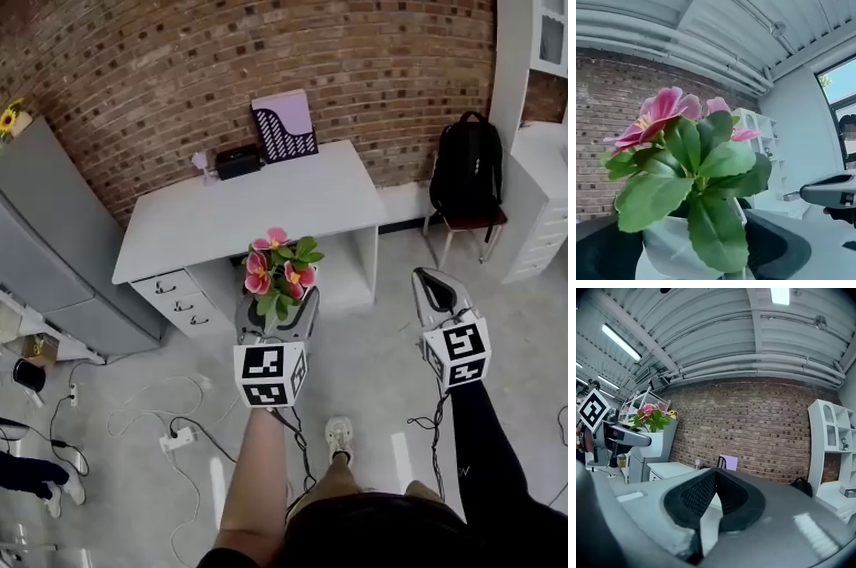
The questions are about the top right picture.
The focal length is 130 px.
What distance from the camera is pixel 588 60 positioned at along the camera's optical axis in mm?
849

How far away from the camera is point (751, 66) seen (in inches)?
92.59

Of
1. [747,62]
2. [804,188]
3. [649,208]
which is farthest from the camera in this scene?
[747,62]

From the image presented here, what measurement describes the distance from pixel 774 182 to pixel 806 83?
1.731 metres

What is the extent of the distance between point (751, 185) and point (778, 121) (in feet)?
8.520

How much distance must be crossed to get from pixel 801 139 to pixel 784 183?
767 millimetres

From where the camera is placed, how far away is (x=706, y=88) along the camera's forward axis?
72.34 inches

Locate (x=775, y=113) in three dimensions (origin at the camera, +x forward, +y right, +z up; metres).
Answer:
(2.455, 1.131, 0.492)

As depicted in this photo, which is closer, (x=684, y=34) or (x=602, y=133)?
(x=602, y=133)

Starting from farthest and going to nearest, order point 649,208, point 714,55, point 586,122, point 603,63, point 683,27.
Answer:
point 714,55 > point 683,27 > point 603,63 > point 586,122 > point 649,208

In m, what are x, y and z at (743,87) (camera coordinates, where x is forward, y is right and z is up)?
(2.430, 0.518, 0.982)

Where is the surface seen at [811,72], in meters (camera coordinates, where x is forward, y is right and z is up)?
(1.985, 1.664, 1.159)

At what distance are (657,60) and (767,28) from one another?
163.4 centimetres

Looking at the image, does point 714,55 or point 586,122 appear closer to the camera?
point 586,122

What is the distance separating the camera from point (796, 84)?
7.188ft

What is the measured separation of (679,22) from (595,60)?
965 millimetres

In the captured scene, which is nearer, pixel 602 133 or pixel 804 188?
pixel 804 188

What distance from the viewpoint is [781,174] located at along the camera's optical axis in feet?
6.691

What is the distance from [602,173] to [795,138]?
8.494ft

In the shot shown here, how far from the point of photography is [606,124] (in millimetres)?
879

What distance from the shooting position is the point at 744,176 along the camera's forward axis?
90 millimetres

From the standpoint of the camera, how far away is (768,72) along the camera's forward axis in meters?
2.456

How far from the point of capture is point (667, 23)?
4.128 feet
